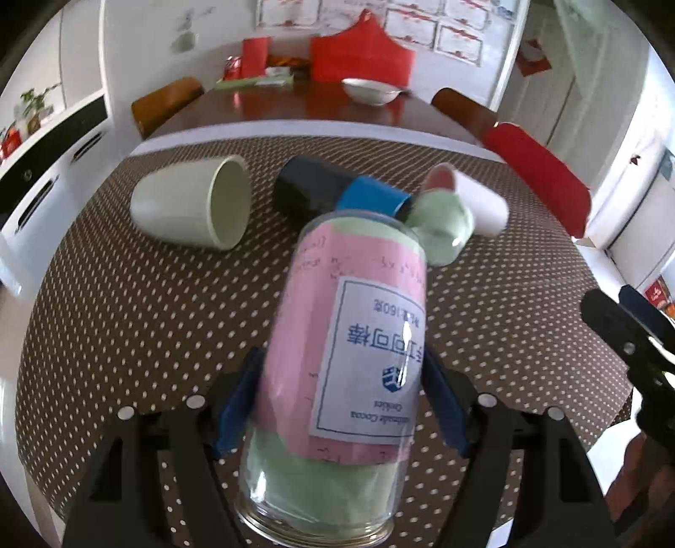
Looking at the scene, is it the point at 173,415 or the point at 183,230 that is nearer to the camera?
the point at 173,415

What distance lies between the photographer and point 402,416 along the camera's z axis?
8.0 cm

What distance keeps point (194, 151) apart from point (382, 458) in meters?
0.464

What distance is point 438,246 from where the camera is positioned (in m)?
0.220

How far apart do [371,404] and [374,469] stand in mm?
24

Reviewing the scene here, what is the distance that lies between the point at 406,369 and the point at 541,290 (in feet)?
0.912

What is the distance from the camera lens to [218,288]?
20.1 cm

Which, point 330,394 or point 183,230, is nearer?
point 330,394

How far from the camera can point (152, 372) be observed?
0.148m

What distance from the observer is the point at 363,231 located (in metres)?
0.103

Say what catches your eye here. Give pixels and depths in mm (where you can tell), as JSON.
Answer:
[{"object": "pale cup", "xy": [190, 205], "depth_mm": 169}, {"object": "white bowl", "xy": [371, 90], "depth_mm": 569}, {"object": "clear glass cup", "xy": [341, 362]}, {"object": "light green cup", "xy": [443, 227], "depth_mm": 209}, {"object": "white cup", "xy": [476, 197], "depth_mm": 228}, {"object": "red-covered chair", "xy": [539, 177], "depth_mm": 508}]

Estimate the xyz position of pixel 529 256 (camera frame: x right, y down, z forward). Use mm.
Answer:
(258, -35, 282)

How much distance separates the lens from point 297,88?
0.681 metres

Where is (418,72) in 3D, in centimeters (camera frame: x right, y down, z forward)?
(40.2, -106.2, 94.5)

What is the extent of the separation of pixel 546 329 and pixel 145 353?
0.383 meters

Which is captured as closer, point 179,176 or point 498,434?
point 498,434

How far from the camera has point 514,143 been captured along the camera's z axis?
1.885 feet

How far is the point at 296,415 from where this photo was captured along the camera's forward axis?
0.075 m
